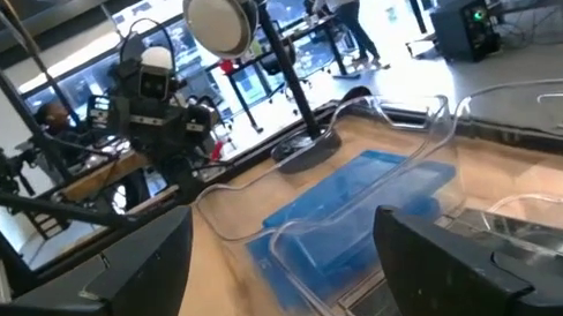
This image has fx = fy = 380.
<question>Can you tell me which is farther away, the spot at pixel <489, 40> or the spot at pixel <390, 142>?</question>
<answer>The spot at pixel <489, 40>.</answer>
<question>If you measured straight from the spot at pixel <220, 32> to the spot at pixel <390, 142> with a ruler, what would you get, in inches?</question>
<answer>About 12.2 inches.</answer>
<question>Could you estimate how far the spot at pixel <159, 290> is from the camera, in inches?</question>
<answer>About 3.0 inches.</answer>
